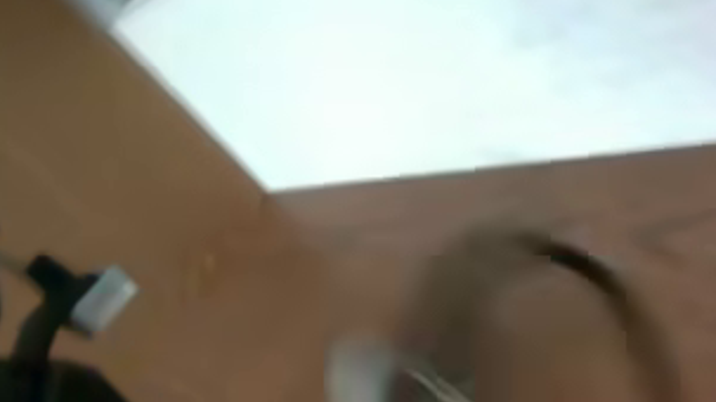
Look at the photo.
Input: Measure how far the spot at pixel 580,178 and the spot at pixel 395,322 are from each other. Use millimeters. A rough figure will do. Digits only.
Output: 223
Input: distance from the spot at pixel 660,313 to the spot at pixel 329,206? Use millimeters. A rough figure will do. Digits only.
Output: 558
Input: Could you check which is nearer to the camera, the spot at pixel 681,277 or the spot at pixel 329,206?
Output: spot at pixel 681,277
